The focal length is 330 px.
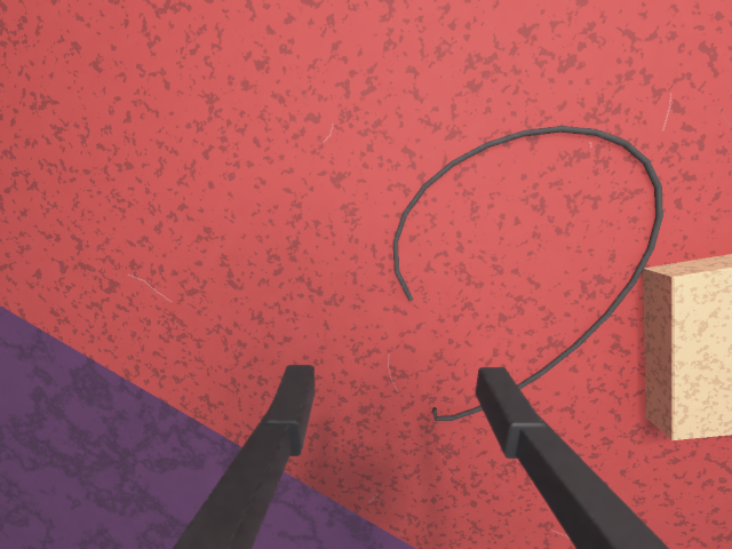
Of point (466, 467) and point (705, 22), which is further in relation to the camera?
point (466, 467)

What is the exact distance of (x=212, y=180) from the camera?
0.223 m

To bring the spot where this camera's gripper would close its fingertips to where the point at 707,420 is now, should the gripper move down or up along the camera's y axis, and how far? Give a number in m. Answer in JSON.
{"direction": "down", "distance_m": 0.051}

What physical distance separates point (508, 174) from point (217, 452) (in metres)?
1.496

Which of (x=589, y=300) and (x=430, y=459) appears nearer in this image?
(x=589, y=300)

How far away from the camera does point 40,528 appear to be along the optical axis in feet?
4.882

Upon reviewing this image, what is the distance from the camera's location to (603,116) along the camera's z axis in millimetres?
194

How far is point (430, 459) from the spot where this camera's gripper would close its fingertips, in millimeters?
173

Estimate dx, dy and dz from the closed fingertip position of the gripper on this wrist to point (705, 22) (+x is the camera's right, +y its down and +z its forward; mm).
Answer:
(174, -179, 52)

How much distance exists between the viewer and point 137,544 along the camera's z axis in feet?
4.784

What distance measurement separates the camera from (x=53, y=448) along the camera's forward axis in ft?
4.499

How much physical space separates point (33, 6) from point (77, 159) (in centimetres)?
9.2

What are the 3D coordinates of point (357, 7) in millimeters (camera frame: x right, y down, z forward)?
(-5, -156, 192)

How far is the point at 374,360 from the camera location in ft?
0.801

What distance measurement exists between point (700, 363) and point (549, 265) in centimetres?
10.2

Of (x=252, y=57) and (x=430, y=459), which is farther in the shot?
(x=430, y=459)

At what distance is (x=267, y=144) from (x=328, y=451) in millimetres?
236

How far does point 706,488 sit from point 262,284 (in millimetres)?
362

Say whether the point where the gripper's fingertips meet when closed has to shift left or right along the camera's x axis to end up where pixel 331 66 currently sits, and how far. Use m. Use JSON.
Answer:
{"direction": "left", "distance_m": 0.033}

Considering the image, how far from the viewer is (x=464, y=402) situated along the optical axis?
246mm

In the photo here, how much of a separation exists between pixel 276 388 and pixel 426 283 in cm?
14.2

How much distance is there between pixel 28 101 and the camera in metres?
0.222

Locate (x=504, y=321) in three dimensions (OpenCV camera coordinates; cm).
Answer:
(9.6, 3.3, 22.9)

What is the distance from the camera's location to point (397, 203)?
216 mm

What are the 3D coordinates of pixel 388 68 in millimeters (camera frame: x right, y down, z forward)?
(13, -124, 198)
